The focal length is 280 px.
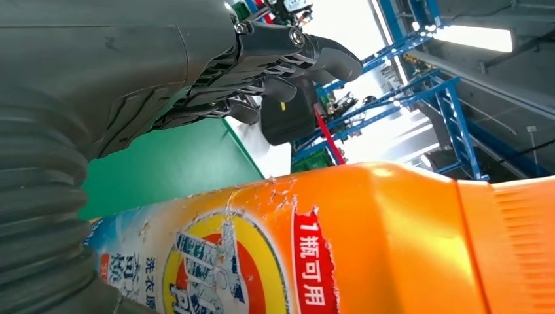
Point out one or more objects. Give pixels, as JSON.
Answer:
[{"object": "Tide label", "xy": [262, 261]}]

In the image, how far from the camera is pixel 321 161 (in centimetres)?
284.1
